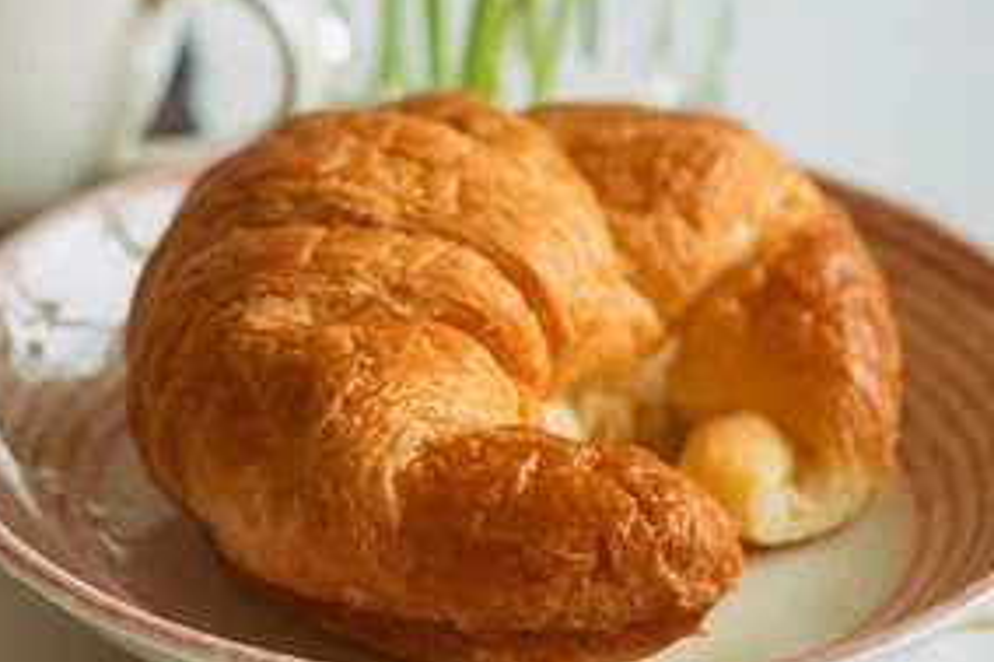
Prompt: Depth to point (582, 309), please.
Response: 66 cm

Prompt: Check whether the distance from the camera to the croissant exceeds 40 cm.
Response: yes

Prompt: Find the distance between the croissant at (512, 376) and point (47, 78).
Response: 12 cm

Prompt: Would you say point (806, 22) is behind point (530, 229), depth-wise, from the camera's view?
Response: yes

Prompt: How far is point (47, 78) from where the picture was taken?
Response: 75 cm

